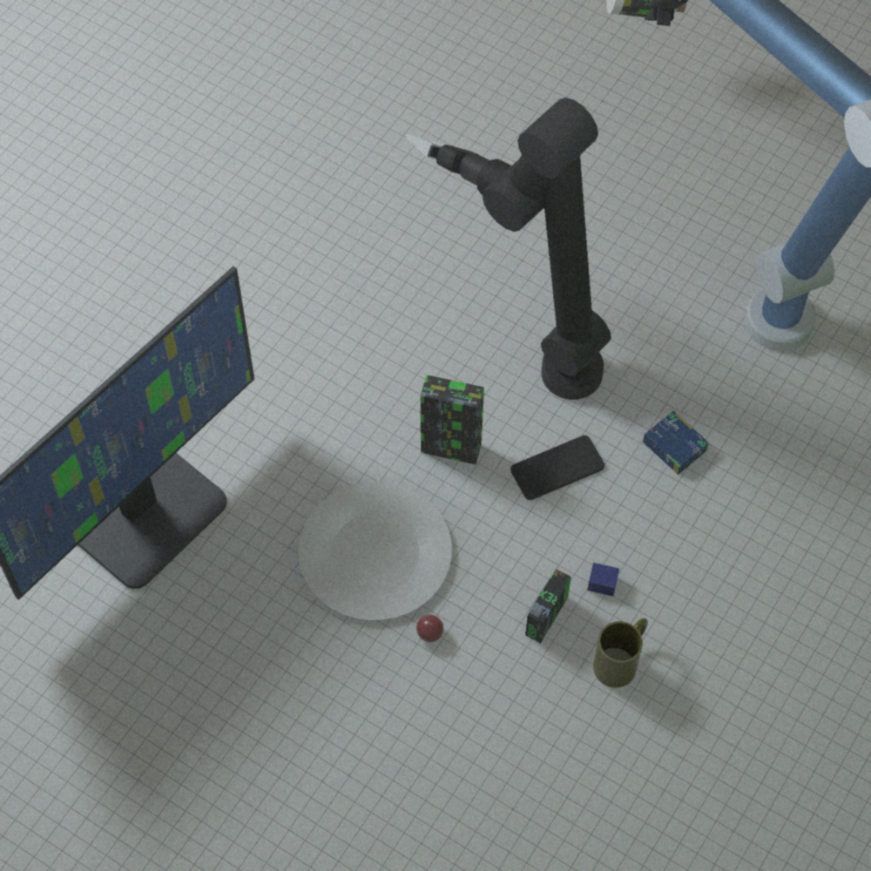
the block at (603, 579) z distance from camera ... 3.0 metres
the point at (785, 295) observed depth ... 3.0 metres
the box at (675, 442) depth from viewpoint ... 3.1 metres
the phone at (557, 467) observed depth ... 3.1 metres
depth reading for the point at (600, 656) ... 2.8 metres
